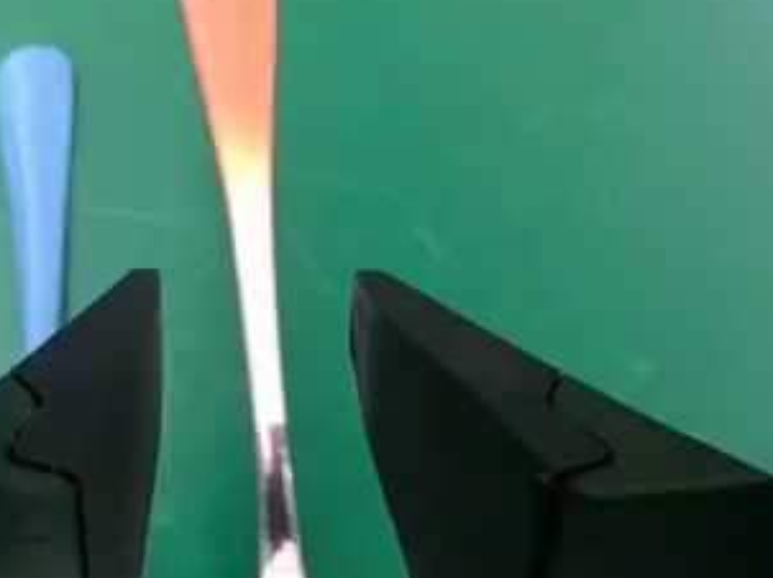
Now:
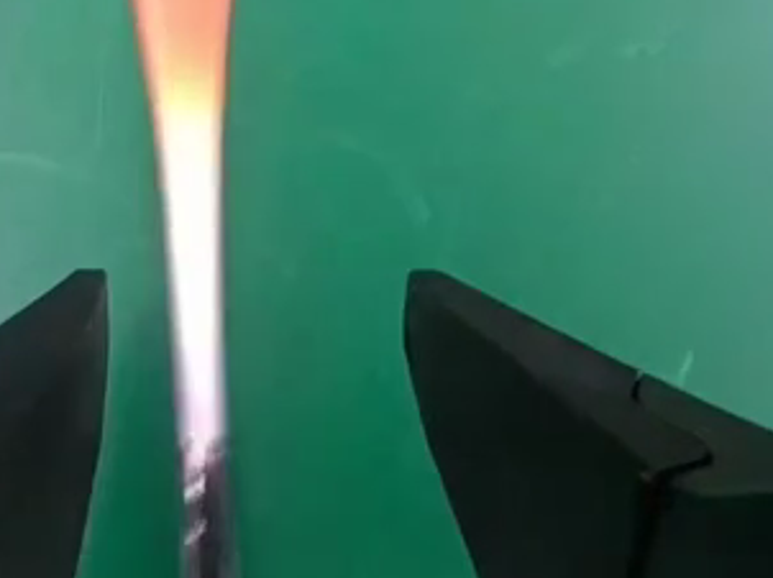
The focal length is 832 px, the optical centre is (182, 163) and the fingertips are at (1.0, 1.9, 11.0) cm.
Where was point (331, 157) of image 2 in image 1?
[361, 201]
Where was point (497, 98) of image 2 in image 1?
[491, 151]
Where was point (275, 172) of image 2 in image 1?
[317, 214]
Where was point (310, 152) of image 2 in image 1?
[345, 197]
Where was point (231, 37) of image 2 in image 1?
[276, 106]
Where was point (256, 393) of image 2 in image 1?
[310, 392]
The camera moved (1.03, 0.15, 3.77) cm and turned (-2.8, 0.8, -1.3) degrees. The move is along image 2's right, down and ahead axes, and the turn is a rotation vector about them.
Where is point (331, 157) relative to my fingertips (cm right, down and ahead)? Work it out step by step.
Same point in image 1: (361, 201)
Lens distortion: small
Without the rotation = (361, 201) rotated by (2.8, -0.8, 1.3) degrees = (348, 164)
Disparity in x = 348 - 331 = 17 px
Pixels from centre = 348 - 182 = 166 px
Depth = (focal length * move right - pixels from centre * move ahead) / disparity = (832 * 1.03 - 166 * 3.77) / 17 = (856.96 - 625.82) / 17 = 231.14 / 17 = 13.6 cm
Right of the camera = (x - centre x) * depth / focal length = (331 - 182) * 13.6 / 832 = 2.4 cm
Down from the camera = (y - centre y) * depth / focal length = (157 - 163) * 13.6 / 832 = -0.1 cm
From the fingertips = (right, down, depth) - fingertips = (2.4, -0.1, 13.6) - (1.0, 1.9, 11.0) = (1.4, -2.0, 2.6) cm
Is that point where the fingertips would close? no
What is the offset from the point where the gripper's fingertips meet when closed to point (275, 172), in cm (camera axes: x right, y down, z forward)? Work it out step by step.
Same point in image 1: (317, 214)
Lens distortion: small
Without the rotation = (317, 214) rotated by (2.8, -0.8, 1.3) degrees = (304, 176)
Disparity in x = 304 - 275 = 29 px
Pixels from centre = 304 - 182 = 122 px
Depth = (focal length * move right - pixels from centre * move ahead) / disparity = (832 * 1.03 - 122 * 3.77) / 29 = (856.96 - 459.94) / 29 = 397.02 / 29 = 13.7 cm
Right of the camera = (x - centre x) * depth / focal length = (275 - 182) * 13.7 / 832 = 1.5 cm
Down from the camera = (y - centre y) * depth / focal length = (172 - 163) * 13.7 / 832 = 0.1 cm
From the fingertips = (right, down, depth) - fingertips = (1.5, 0.1, 13.7) - (1.0, 1.9, 11.0) = (0.5, -1.8, 2.7) cm
Is that point where the fingertips would close? no
